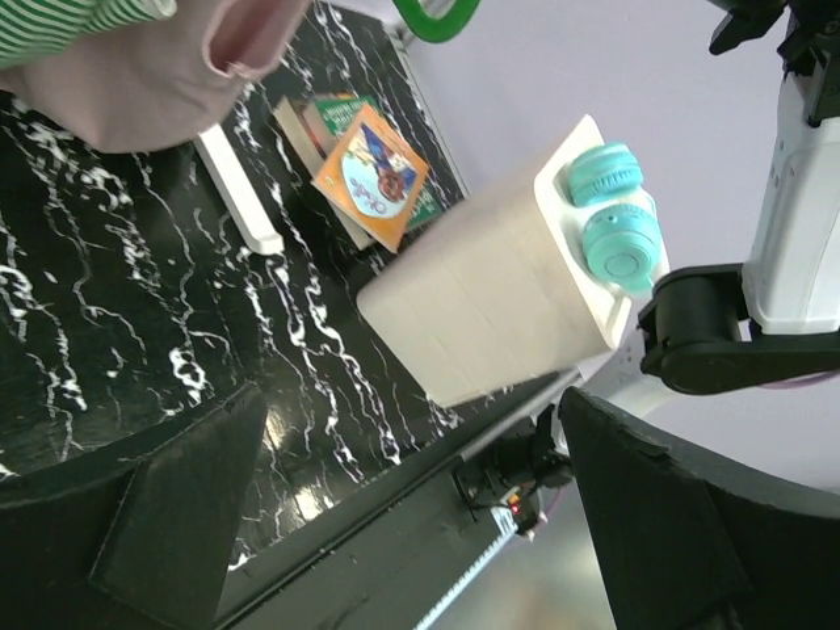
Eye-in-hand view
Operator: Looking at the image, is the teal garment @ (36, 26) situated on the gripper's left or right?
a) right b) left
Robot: b)
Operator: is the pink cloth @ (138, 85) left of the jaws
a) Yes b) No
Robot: a)
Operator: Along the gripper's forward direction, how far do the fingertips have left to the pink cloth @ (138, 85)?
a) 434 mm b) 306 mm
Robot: b)
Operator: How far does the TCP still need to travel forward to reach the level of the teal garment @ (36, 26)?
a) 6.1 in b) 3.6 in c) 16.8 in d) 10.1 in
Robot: d)
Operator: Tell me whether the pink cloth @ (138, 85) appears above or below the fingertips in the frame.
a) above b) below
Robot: a)
